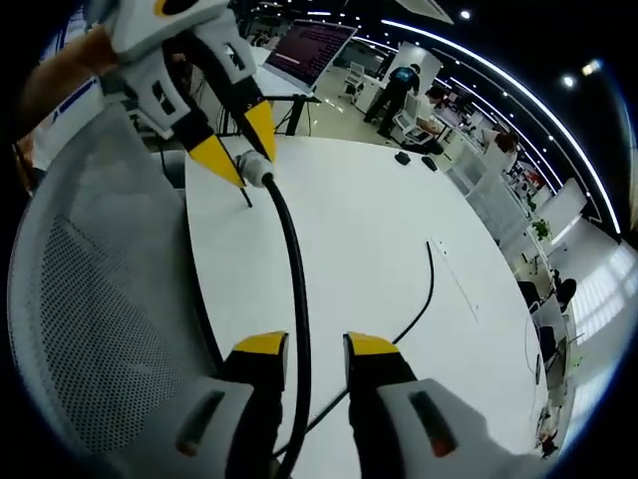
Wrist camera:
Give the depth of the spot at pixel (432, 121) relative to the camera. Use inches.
86.8 inches

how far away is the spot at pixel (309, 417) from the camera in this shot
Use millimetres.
211 millimetres

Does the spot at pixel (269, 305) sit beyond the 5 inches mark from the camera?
yep

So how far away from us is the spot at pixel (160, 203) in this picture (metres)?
0.263 metres

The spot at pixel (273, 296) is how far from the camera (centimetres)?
30.0 centimetres

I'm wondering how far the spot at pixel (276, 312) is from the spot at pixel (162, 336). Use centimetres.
16.5 centimetres

